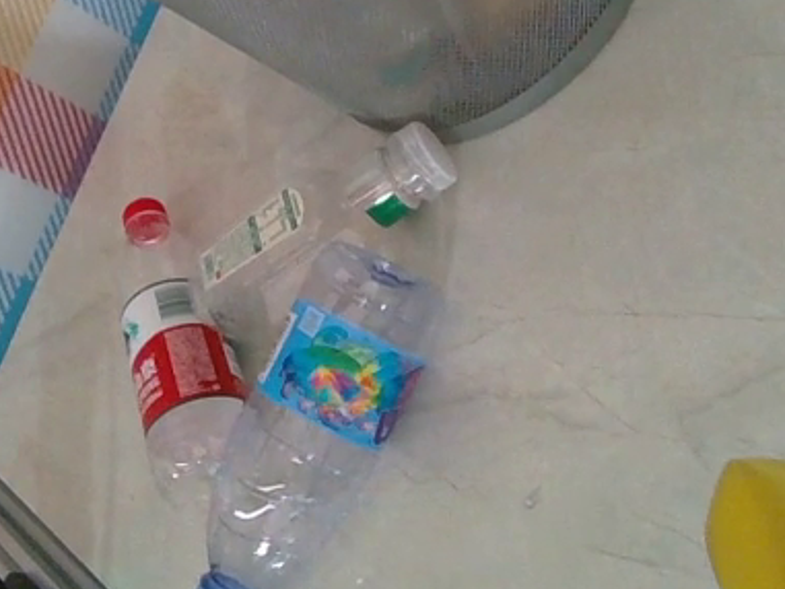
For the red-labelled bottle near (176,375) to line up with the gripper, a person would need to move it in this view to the right.
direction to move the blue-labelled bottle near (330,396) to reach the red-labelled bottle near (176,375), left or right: left
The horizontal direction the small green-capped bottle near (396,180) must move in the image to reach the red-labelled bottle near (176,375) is left.
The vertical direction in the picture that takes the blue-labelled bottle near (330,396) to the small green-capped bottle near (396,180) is up.
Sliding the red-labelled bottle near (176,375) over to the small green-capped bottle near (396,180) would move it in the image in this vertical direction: up.
